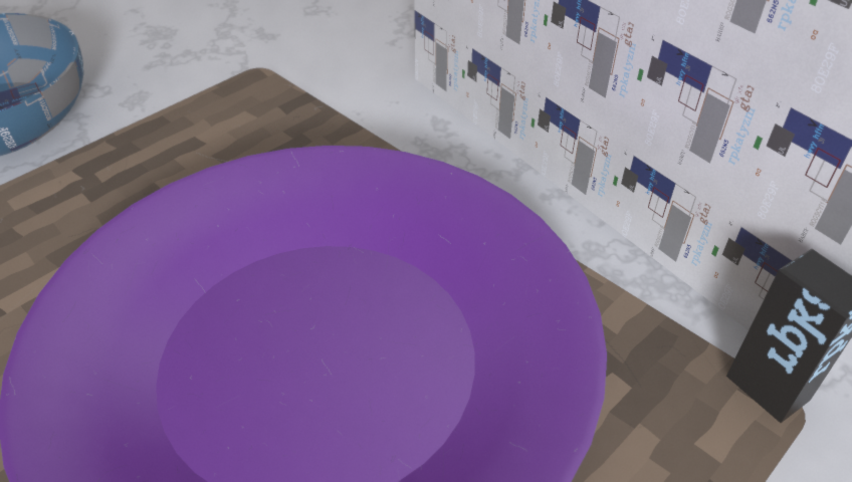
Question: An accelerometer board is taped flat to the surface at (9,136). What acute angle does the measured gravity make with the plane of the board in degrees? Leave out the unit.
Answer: 21

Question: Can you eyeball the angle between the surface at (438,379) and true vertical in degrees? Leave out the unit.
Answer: 90

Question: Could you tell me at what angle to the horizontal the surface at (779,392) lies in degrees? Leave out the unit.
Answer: 90

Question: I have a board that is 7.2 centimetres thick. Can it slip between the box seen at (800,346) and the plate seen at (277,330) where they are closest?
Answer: Nope

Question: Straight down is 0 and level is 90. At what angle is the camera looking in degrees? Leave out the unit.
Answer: 45

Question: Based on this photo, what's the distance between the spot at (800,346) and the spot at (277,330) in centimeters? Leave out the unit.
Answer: 17.6

